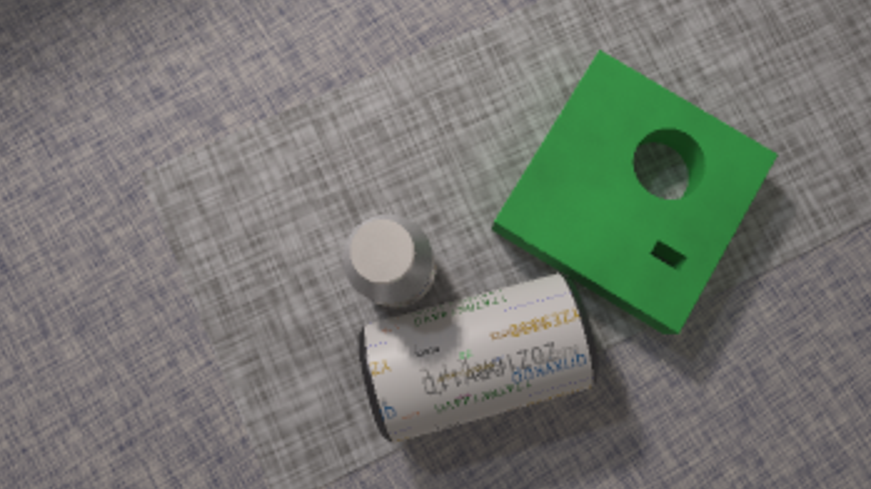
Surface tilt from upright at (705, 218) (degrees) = 90
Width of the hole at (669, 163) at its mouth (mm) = 43
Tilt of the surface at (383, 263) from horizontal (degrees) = 0
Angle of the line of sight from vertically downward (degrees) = 7
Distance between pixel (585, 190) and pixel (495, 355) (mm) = 113
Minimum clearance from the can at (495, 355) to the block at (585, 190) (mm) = 6
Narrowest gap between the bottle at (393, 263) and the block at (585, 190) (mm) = 39
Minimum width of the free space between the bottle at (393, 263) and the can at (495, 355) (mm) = 5
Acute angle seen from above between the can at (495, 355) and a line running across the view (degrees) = 15
